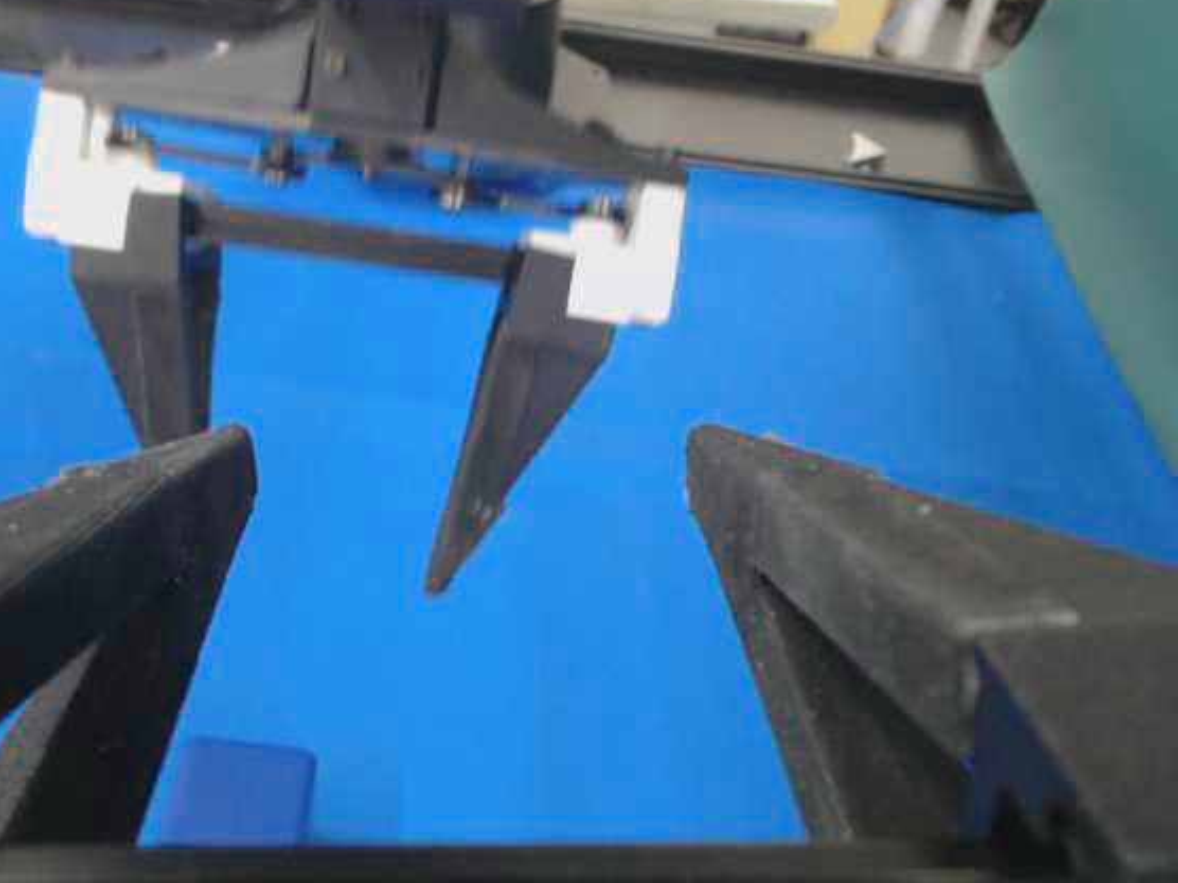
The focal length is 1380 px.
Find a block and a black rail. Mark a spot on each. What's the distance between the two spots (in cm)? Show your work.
Block: at (238, 790), depth ≈ 37.0 cm
Black rail: at (820, 134), depth ≈ 87.1 cm
Difference across the image ≈ 38.7 cm
Depth difference = 87.1 - 37.0 = 50.1 cm
Distance = √(difference across the image² + depth difference²) = √(38.7² + 50.1²) = 63.3 cm
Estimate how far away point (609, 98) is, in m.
0.824
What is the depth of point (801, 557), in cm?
12.4
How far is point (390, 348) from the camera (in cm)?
63.7
